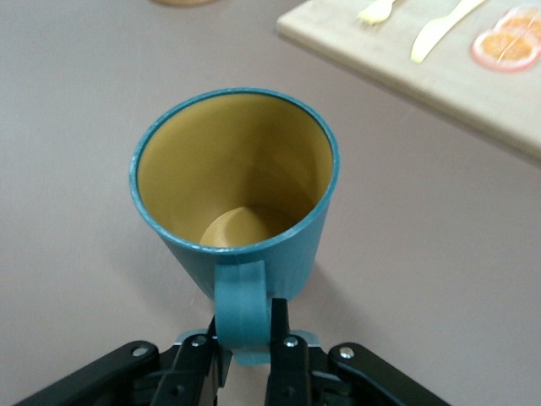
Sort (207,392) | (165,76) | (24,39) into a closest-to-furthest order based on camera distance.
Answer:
(207,392) → (165,76) → (24,39)

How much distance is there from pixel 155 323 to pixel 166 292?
0.020m

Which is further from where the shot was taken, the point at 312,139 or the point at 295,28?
the point at 295,28

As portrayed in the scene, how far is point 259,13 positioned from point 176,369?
422mm

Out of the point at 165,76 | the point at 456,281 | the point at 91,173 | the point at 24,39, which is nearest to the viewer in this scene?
the point at 456,281

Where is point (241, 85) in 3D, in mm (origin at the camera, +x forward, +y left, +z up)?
(331, 32, 123)

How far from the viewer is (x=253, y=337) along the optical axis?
0.329 feet

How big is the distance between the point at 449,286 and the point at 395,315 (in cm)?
4.2

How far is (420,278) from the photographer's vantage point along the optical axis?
215 mm

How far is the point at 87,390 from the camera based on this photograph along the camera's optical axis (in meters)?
0.092

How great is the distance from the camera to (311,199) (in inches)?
6.11

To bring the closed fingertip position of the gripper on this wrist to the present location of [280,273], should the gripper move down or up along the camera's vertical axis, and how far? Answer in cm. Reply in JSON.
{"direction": "up", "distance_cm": 3.7}

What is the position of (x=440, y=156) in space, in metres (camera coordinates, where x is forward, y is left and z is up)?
(0.270, -0.139, 0.041)

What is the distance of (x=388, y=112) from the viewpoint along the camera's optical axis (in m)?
0.301

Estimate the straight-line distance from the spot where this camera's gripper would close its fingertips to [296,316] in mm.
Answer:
48

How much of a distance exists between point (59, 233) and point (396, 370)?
0.248m

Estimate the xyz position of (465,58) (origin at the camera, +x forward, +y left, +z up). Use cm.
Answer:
(32.1, -19.0, 14.6)

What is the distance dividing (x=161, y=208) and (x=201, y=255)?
39 mm

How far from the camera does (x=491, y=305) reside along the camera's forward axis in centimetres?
20.4

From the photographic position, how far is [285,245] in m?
0.106

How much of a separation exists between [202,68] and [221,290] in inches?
12.11

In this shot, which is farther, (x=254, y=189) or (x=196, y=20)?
(x=196, y=20)

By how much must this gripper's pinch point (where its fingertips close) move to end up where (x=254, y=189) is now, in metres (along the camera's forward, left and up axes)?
(0.010, 0.000, 0.071)

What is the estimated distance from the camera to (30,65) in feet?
1.194

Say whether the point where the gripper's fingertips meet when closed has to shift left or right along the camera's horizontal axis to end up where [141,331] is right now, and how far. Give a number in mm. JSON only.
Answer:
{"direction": "left", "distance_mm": 72}

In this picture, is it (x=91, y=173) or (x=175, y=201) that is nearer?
(x=175, y=201)

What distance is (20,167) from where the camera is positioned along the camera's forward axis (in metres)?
0.283
